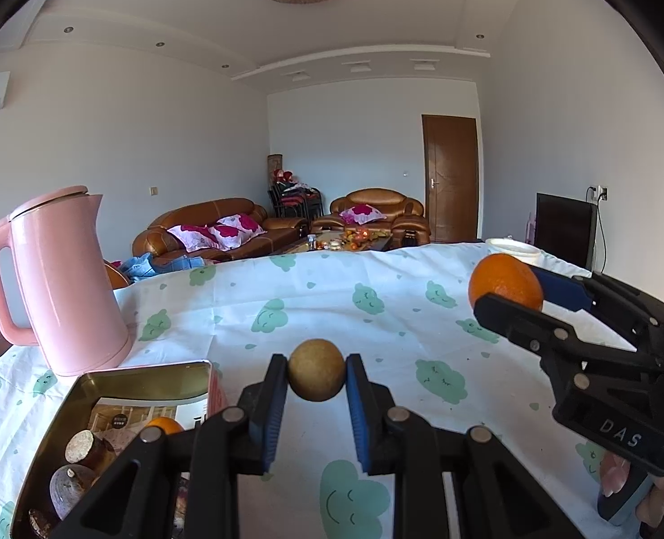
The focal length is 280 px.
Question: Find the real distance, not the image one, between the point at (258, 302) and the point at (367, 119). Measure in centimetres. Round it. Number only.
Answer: 432

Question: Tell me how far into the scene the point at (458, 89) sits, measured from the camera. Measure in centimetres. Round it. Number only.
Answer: 333

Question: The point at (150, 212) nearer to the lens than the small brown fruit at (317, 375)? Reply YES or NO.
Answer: NO.

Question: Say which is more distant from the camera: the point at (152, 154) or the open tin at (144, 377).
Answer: point at (152, 154)

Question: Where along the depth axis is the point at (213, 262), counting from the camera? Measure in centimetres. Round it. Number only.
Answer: 158

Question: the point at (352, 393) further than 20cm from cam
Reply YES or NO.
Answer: NO.

